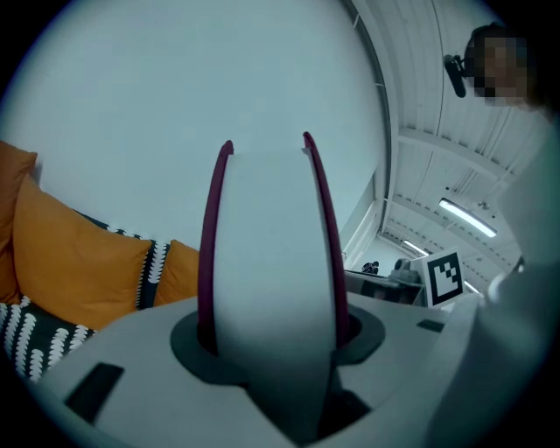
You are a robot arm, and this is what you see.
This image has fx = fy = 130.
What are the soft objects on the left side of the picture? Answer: They are cushions, some plain orange and some with a black and white pattern.
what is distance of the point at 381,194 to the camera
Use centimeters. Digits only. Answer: 246
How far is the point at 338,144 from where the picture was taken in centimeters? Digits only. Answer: 83
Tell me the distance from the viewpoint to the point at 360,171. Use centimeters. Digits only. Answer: 123
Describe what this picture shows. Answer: A fisheye view from a gripper shows a pale object with dark red edges between its jaws, with orange and patterned cushions on the left and a person partly visible on the right in a room with a metal ceiling.
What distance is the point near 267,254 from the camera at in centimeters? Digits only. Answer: 7
